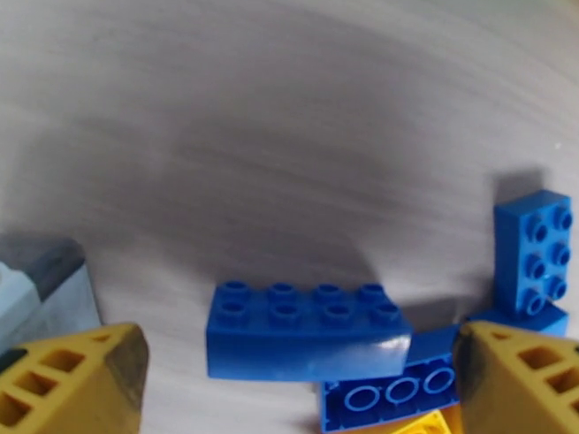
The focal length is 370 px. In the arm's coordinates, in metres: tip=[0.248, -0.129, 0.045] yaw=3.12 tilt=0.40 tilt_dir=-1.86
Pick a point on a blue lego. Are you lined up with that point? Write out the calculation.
Blue lego: at (279, 332)
Where the gripper would land: (297, 341)
Error right in the picture ~ -0.005 m
Error up in the picture ~ 0.002 m
Picture right, in the arm's axes = (cos(yaw), sin(yaw)) = (cos(3.12), sin(3.12)) = (-1.000, 0.022)
Picture up, in the arm's axes = (-sin(yaw), cos(yaw)) = (-0.022, -1.000)
Move = error right * picture right + error up * picture up = -0.005 * (-1.000, 0.022) + 0.002 * (-0.022, -1.000) = (0.005, -0.002) m
New position = tip + move = (0.248, -0.129) + (0.005, -0.002) = (0.253, -0.131) m
Length of the move = sqrt(0.005**2 + (-0.002)**2) = 0.005 m
Lined up (within 0.02 m)? 0.005 < 0.02, so yes
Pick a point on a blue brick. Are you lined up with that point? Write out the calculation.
Blue brick: at (532, 224)
Where the gripper would land: (297, 341)
Error right in the picture ~ 0.088 m
Error up in the picture ~ 0.027 m
Picture right, in the arm's axes = (cos(yaw), sin(yaw)) = (cos(3.12), sin(3.12)) = (-1.000, 0.022)
Picture up, in the arm's axes = (-sin(yaw), cos(yaw)) = (-0.022, -1.000)
Move = error right * picture right + error up * picture up = 0.088 * (-1.000, 0.022) + 0.027 * (-0.022, -1.000) = (-0.089, -0.025) m
New position = tip + move = (0.248, -0.129) + (-0.089, -0.025) = (0.159, -0.154) m
Length of the move = sqrt((-0.089)**2 + (-0.025)**2) = 0.092 m
Lined up (within 0.02 m)? 0.092 >= 0.02, so no
